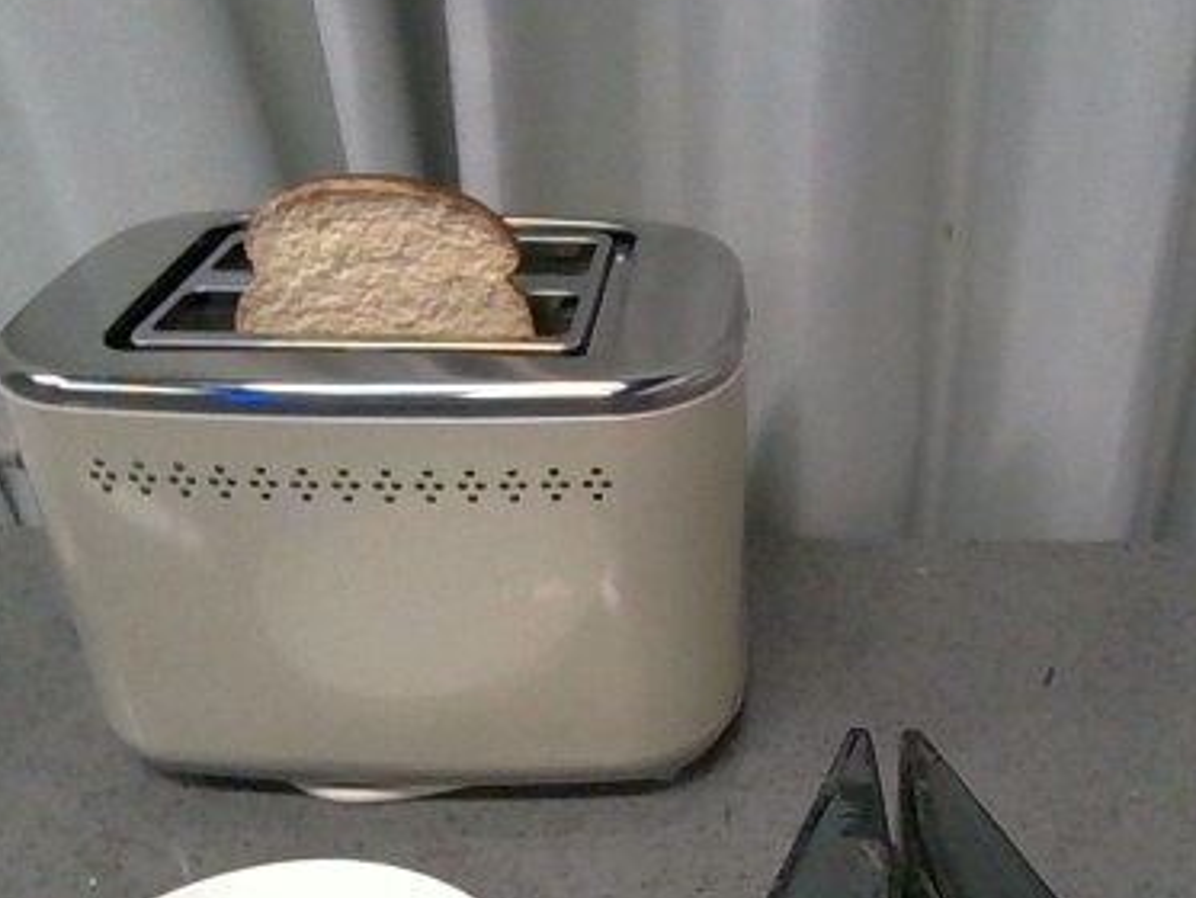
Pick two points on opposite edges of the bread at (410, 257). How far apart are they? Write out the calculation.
Physical size ≈ 9.1 cm
Edge pixels: (249, 254), (519, 260)
Size in the image = sqrt((519 - 249)^2 + (260 - 254)^2) = 270 px
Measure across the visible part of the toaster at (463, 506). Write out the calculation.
Physical size ≈ 23.5 cm
Edge pixels: (40, 506), (742, 506)
Size in the image = 742 - 40 = 702 px
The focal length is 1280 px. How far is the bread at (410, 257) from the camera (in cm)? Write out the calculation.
Distance from the camera = focal length * physical size / size in the image = 1280 * 9.1 / 270 = 43.1 cm
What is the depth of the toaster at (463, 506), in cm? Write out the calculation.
Distance from the camera = focal length * physical size / size in the image = 1280 * 23.5 / 702 = 42.8 cm
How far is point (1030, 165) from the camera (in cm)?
59.2
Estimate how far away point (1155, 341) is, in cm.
60.6
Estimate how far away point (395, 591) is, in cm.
43.0
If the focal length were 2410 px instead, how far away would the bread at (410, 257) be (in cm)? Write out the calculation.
Distance from the camera = focal length * physical size / size in the image = 2410 * 9.1 / 270 = 81.2 cm
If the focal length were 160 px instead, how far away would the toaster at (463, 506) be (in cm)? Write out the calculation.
Distance from the camera = focal length * physical size / size in the image = 160 * 23.5 / 702 = 5.4 cm
